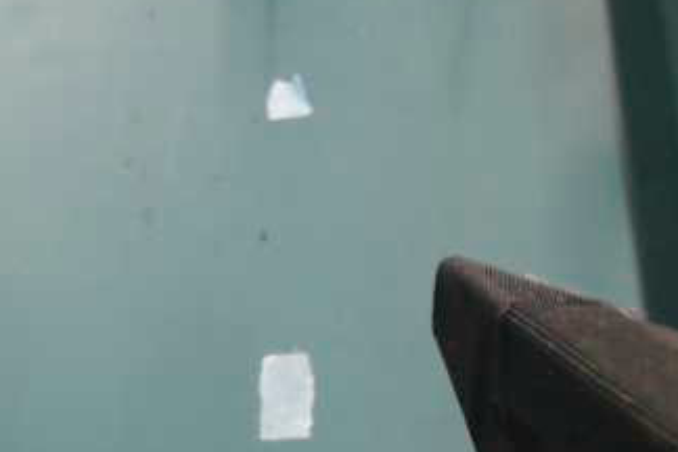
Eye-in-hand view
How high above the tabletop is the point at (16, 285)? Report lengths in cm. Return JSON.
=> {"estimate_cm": 0.0}
